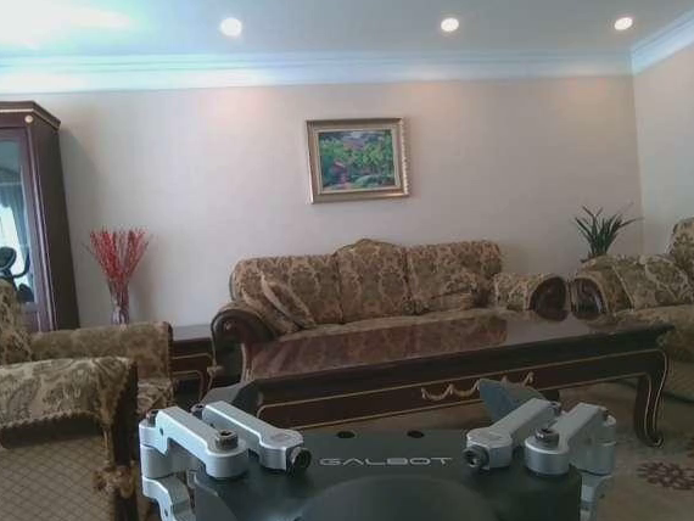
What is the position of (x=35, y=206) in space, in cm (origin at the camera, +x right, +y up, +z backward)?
(-197.5, 34.3, -302.9)

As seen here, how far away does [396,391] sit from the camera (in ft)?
5.637

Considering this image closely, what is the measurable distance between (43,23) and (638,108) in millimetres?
4618

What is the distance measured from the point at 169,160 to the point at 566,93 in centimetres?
333.7

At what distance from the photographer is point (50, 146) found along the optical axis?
10.737 feet

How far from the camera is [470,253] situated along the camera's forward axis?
143.51 inches

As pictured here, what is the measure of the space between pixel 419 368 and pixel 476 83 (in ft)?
10.067

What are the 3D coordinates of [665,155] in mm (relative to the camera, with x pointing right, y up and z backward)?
(2646, 874, -3998)

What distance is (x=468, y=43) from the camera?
12.631ft

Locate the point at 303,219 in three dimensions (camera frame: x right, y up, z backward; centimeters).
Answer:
(-33.6, 31.3, -374.4)

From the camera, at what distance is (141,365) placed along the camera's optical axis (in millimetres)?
2080

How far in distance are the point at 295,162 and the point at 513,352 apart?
247.1 centimetres

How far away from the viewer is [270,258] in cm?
344.6

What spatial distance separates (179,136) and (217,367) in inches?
72.56

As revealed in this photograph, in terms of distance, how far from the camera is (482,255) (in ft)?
11.994

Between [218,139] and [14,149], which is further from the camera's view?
[218,139]

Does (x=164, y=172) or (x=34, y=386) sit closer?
(x=34, y=386)

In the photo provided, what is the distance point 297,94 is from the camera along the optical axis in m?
3.761

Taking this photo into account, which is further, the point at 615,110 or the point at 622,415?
the point at 615,110

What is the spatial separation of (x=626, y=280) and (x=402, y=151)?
1.898 m

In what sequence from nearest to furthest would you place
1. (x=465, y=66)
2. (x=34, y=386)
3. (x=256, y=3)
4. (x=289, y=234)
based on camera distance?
(x=34, y=386) → (x=256, y=3) → (x=289, y=234) → (x=465, y=66)

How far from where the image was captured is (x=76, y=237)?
3448 mm

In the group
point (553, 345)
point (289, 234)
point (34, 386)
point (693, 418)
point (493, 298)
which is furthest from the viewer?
point (289, 234)
